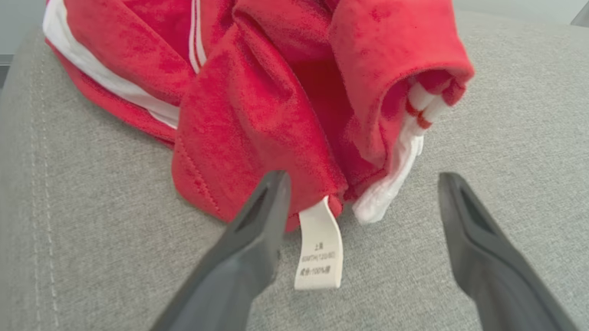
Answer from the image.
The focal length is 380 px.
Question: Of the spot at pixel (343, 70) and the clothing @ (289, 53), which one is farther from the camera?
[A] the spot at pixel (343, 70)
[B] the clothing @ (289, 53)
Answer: B

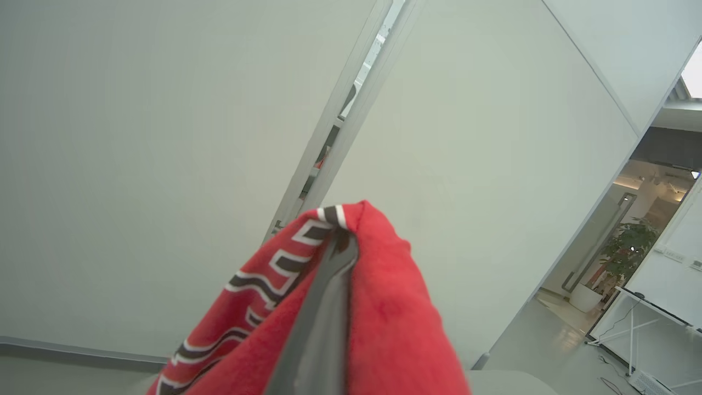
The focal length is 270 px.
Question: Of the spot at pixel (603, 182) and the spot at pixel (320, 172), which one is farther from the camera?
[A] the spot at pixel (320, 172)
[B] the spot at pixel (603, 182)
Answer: B

